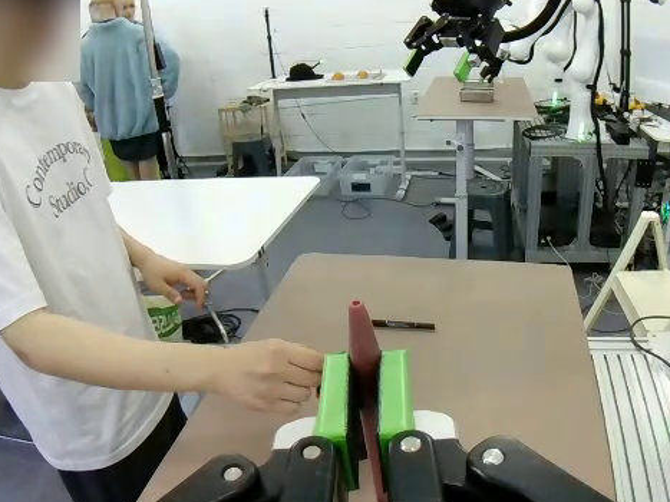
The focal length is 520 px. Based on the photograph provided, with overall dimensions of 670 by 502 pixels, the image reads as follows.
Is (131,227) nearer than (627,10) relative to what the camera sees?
Yes

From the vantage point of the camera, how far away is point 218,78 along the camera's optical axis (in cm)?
457.4

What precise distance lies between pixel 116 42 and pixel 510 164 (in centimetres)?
305.0

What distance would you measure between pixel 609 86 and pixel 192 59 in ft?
11.757

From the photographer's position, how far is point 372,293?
39.94 inches

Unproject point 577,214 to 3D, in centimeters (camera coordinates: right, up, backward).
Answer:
(130.0, 19.6, -258.5)

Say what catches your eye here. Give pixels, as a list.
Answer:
- red-brown pen (362, 333)

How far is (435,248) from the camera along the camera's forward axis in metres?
3.072

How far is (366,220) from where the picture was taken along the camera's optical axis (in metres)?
3.539

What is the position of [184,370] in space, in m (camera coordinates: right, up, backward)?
(-0.171, -0.135, -0.562)

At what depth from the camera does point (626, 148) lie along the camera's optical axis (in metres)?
2.181

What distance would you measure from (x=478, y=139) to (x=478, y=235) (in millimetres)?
1560

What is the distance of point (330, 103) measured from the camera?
4358 mm

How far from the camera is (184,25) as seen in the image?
14.458ft

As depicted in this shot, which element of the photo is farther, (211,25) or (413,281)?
(211,25)

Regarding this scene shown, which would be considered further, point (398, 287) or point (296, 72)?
point (296, 72)

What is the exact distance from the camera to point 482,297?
3.135 feet

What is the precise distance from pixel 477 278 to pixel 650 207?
2068 mm
